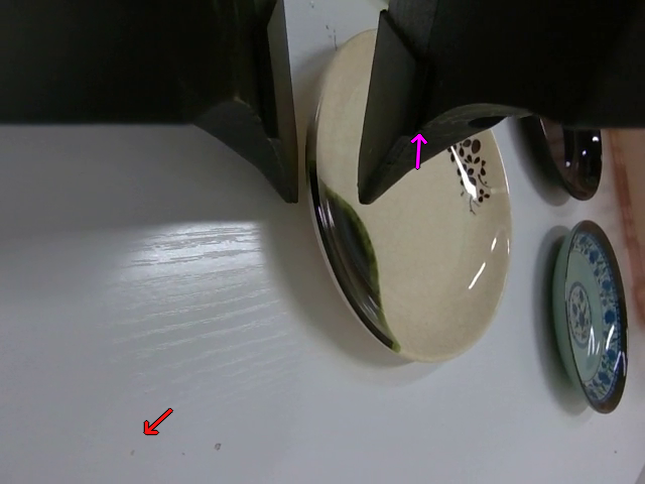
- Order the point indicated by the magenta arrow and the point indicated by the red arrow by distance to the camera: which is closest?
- The point indicated by the magenta arrow
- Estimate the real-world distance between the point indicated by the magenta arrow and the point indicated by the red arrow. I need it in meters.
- Approx. 0.106 meters
